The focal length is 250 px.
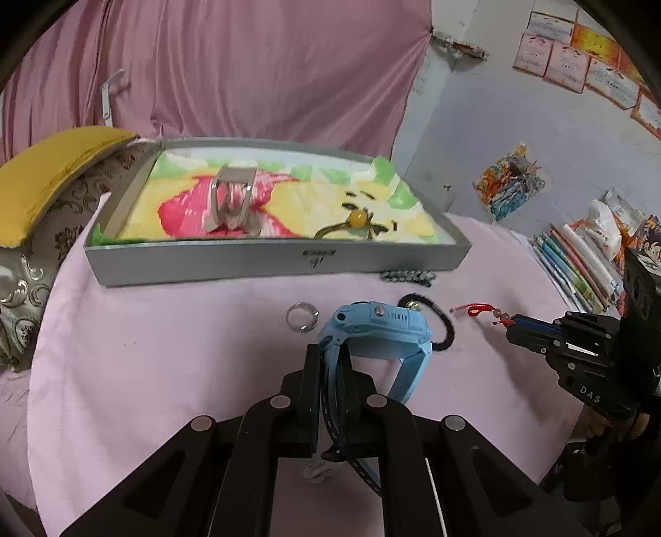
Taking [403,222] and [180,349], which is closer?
[180,349]

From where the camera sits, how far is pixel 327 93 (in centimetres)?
96.8

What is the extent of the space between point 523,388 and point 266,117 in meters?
1.325

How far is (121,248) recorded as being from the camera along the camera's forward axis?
0.370ft

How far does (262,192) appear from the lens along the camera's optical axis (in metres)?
0.258

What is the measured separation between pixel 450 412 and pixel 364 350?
0.300 ft

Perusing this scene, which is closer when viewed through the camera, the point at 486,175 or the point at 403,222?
the point at 403,222

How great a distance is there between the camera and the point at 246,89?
0.860 metres

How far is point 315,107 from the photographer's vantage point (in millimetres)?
1014

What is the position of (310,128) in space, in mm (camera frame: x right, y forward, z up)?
(-83, 1102, 804)

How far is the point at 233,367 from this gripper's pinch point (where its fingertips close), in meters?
0.053

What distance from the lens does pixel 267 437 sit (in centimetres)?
5.7

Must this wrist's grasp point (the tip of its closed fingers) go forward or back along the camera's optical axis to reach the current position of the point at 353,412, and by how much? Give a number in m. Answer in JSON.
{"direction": "back", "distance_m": 0.063}

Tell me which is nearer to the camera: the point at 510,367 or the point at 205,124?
the point at 510,367

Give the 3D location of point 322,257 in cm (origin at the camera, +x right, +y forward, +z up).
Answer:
(-0.3, 17.9, 2.1)

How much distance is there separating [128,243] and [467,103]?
5.031 ft

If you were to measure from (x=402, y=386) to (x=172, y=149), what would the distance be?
1.234 ft

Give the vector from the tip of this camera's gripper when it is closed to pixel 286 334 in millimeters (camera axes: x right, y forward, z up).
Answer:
(-25, 25, 6)

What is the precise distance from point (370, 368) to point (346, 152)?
34.9cm

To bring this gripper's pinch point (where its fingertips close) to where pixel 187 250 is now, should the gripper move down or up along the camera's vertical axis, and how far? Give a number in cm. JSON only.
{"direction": "up", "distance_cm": 5.7}

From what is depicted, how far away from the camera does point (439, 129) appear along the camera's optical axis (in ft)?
3.805

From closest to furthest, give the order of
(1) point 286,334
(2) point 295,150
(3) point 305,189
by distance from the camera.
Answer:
1. (1) point 286,334
2. (3) point 305,189
3. (2) point 295,150

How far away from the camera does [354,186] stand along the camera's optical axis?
1.134 feet

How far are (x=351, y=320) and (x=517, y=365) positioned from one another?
0.700ft

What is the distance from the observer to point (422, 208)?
12.34 inches

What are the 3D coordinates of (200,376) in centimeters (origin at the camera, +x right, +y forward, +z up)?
(-6.9, 12.1, -4.8)

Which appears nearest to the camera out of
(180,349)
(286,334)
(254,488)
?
(254,488)
